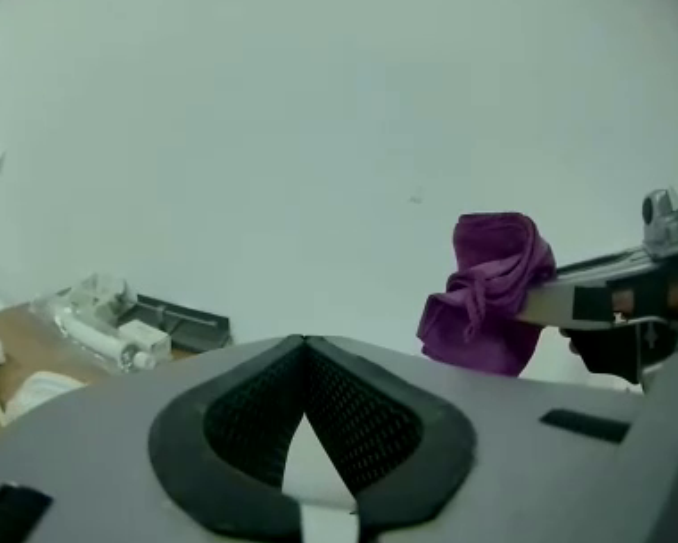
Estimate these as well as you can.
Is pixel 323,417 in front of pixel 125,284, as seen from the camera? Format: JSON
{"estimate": true}
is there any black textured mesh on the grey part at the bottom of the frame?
yes, there is
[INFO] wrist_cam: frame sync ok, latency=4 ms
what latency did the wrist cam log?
4 ms
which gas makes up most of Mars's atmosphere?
carbon dioxide
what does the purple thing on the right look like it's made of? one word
Fabric
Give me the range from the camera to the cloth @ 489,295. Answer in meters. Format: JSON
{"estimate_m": 0.165}
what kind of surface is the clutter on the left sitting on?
a brown, wood-coloured surface
